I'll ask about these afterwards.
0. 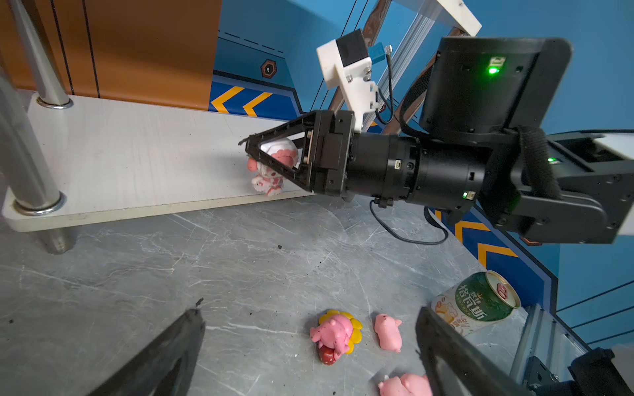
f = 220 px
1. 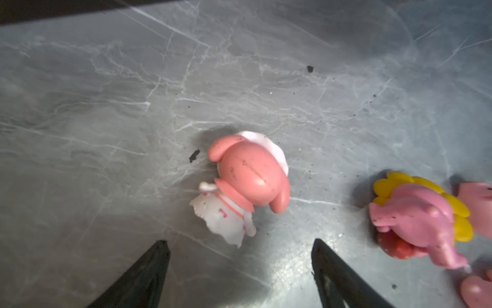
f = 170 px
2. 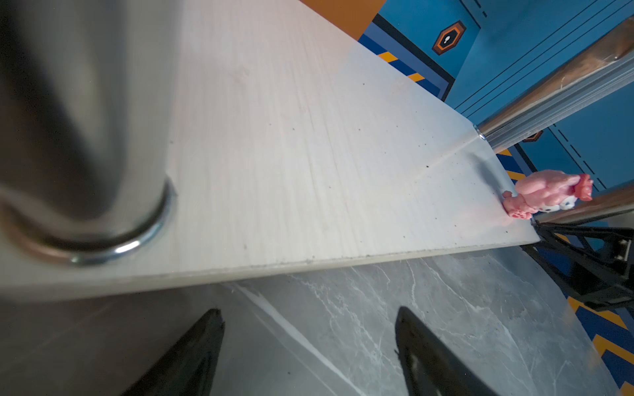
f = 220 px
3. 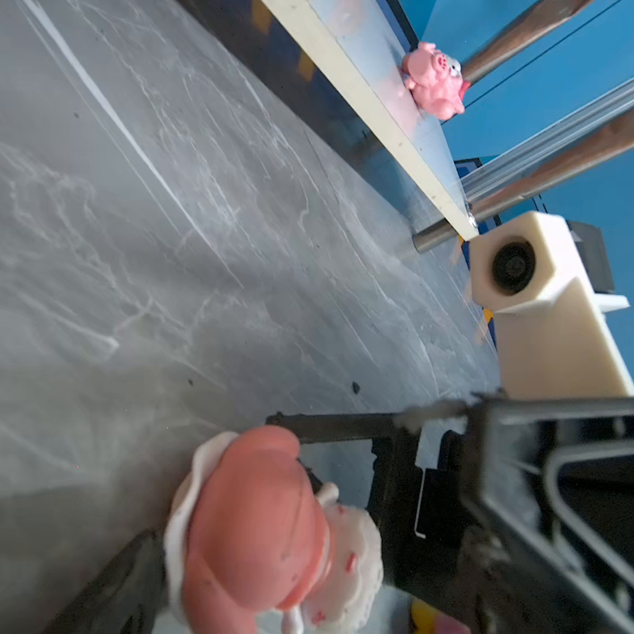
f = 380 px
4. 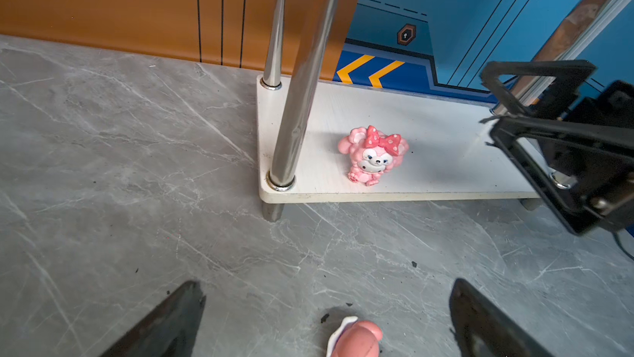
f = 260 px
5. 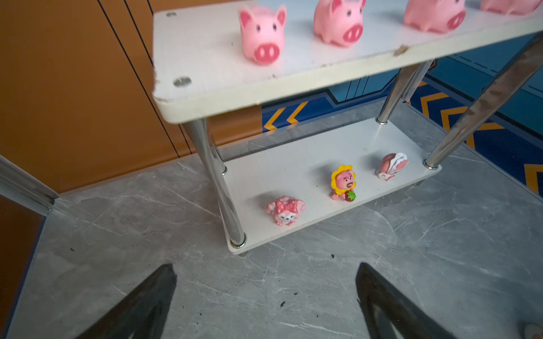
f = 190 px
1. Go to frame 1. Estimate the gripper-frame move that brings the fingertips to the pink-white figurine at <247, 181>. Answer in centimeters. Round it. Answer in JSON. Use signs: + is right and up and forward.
{"right_cm": 1, "up_cm": 3, "forward_cm": 2}
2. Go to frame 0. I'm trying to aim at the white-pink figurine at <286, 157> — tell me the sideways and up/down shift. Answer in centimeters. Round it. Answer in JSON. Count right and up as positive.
{"right_cm": -2, "up_cm": 2}
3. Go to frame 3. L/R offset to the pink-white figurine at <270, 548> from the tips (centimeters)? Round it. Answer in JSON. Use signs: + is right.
{"right_cm": -1}
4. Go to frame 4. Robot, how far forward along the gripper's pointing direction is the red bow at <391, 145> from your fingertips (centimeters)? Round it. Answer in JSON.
{"value_cm": 16}
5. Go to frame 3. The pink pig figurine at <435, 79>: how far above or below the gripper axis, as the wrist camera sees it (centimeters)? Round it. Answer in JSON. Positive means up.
{"up_cm": 12}
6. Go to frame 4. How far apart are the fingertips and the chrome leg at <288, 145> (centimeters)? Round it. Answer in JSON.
{"value_cm": 15}
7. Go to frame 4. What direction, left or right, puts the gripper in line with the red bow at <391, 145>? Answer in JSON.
{"value": "right"}
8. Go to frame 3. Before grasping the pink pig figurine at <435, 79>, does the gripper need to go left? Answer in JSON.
{"value": false}
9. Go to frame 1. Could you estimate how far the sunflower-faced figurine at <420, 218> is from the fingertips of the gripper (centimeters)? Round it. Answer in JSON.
{"value_cm": 12}
